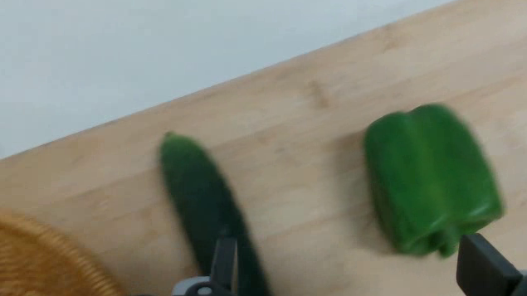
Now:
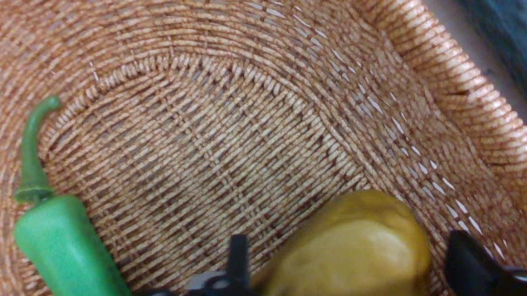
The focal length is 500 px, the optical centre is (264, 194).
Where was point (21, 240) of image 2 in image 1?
out of view
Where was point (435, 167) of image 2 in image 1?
out of view
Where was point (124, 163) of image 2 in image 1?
out of view
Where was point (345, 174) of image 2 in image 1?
out of view
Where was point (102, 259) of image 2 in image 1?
out of view
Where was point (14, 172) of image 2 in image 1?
out of view
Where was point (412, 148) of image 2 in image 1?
out of view
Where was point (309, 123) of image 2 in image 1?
out of view
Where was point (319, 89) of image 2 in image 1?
out of view
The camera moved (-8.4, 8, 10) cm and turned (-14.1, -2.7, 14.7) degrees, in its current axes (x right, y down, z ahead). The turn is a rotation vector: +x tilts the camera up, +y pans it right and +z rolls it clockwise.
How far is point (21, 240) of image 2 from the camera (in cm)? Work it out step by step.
Match in image 1: out of view, so can't triangulate
Estimated depth ≈ 21.5 cm
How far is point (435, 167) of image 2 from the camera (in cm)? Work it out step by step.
Match in image 1: out of view, so can't triangulate
Estimated depth ≈ 20.3 cm
